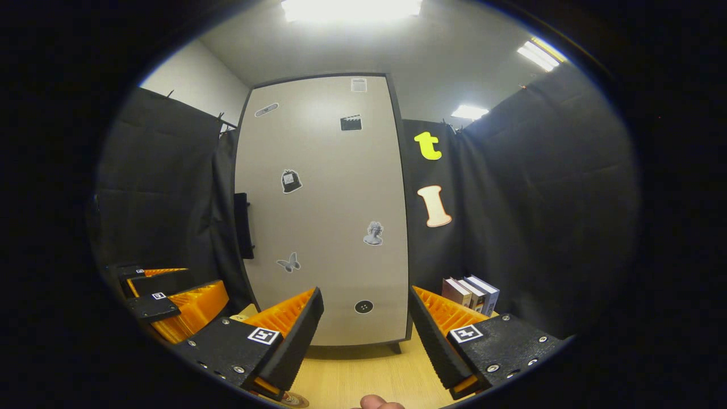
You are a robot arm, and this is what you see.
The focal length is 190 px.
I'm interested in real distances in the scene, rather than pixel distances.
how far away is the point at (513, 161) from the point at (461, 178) They're about 0.43 m apart.
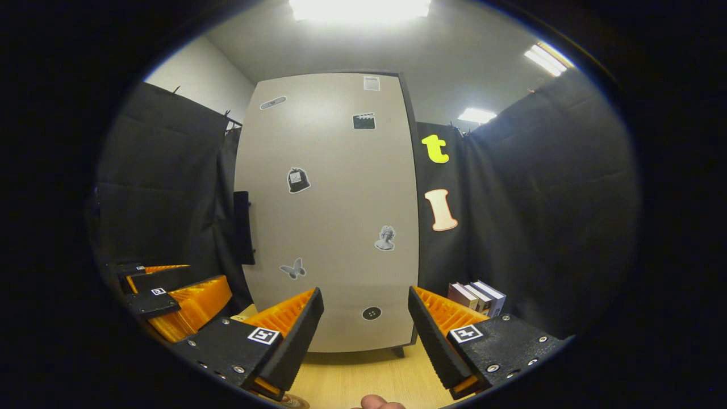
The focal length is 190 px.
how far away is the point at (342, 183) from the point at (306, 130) They're about 0.13 m apart.
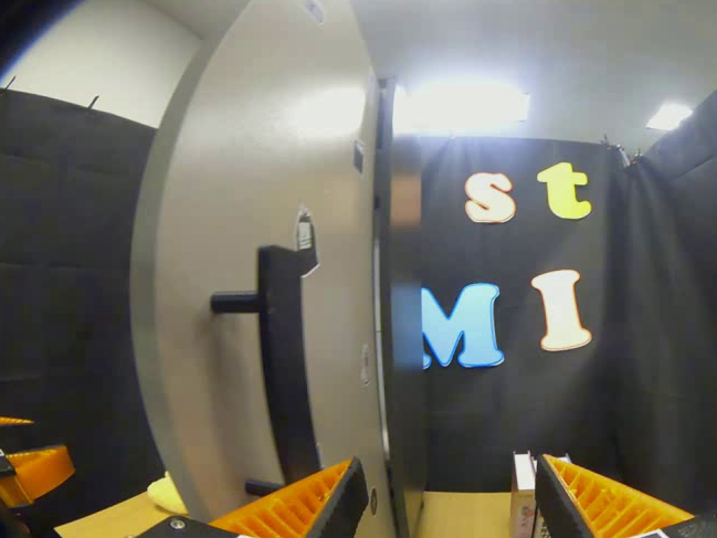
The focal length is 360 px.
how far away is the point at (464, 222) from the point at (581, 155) They're about 0.62 m apart.
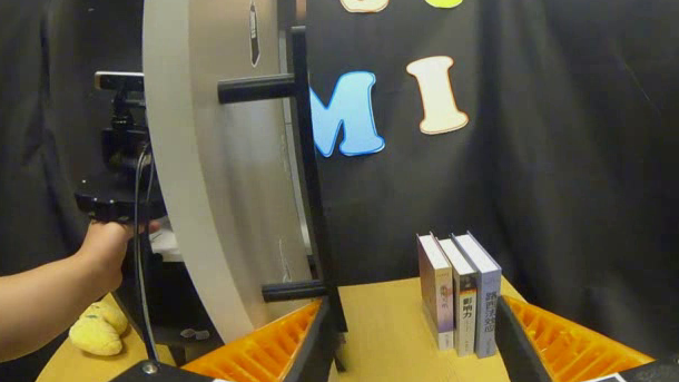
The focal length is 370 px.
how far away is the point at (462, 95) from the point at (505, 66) They're about 0.20 m apart.
